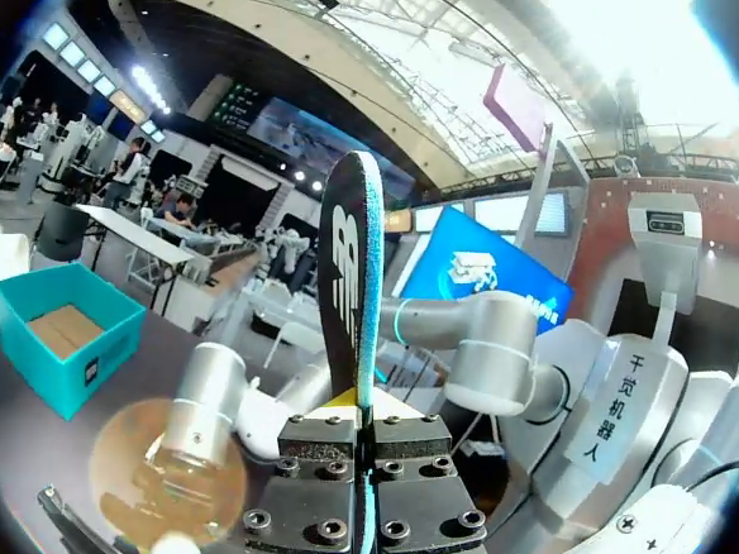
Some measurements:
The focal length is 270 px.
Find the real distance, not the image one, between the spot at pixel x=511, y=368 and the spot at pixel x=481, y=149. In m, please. approx. 5.71 meters
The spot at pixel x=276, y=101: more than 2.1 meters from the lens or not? yes
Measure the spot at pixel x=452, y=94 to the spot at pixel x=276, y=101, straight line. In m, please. approx. 3.94 meters
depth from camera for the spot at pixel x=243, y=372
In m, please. approx. 0.37 meters
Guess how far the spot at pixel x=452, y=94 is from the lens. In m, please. approx. 4.33 meters
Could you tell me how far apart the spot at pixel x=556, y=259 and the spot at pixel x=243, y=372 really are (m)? approx. 2.70 meters
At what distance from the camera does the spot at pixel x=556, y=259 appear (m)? approx. 2.15 meters
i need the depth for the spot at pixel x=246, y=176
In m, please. approx. 5.45 meters
